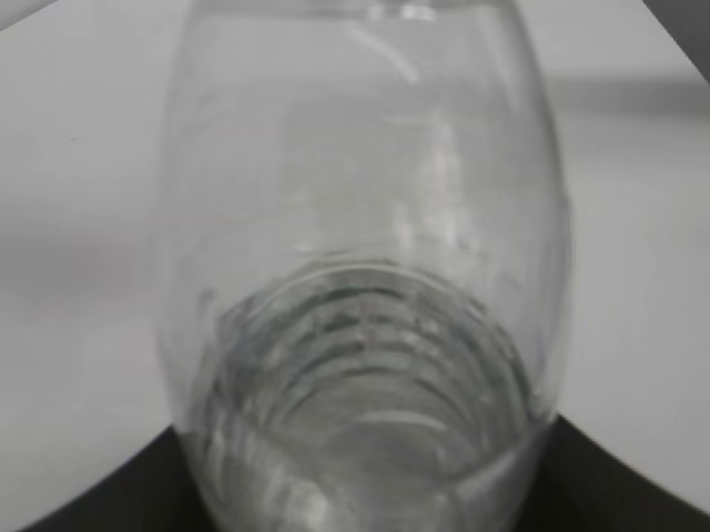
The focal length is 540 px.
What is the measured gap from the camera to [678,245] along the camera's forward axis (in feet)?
0.753

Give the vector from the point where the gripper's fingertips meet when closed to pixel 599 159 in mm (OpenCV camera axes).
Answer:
(124, -81, 164)

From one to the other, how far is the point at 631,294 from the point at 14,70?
41.2cm

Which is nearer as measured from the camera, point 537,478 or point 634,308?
point 537,478

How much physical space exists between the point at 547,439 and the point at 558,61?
0.348 metres

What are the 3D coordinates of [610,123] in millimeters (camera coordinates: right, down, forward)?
(145, -70, 311)

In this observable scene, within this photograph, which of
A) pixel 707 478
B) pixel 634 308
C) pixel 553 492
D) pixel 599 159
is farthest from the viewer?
pixel 599 159

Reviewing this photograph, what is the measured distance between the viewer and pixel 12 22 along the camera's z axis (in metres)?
0.463

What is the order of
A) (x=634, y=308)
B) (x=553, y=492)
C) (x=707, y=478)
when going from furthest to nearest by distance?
(x=634, y=308) → (x=707, y=478) → (x=553, y=492)

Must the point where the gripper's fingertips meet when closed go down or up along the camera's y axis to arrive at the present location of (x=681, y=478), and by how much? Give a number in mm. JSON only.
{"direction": "down", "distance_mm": 25}

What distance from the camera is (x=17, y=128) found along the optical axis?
322mm

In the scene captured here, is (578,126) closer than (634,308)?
No

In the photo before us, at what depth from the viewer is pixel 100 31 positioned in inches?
17.46

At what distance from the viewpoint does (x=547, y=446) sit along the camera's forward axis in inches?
3.41

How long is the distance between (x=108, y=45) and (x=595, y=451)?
44.1 centimetres

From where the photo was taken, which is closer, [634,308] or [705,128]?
[634,308]

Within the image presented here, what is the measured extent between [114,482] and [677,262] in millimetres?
219

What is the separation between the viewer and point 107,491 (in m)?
0.075

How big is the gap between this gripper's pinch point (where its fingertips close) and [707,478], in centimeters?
9.7

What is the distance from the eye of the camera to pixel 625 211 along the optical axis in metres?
0.249

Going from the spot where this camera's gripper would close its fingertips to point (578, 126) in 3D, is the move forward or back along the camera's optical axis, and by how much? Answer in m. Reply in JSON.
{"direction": "forward", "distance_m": 0.192}

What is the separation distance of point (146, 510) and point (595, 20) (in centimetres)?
47.5

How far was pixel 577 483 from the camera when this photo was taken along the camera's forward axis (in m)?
0.075

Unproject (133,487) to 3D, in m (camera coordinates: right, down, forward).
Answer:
(-0.030, 0.033, 0.076)

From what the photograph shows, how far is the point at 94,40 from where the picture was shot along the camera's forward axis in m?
0.427

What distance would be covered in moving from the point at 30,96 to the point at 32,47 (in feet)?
0.311

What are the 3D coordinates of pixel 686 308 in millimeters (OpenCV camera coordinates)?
(121, 22, 201)
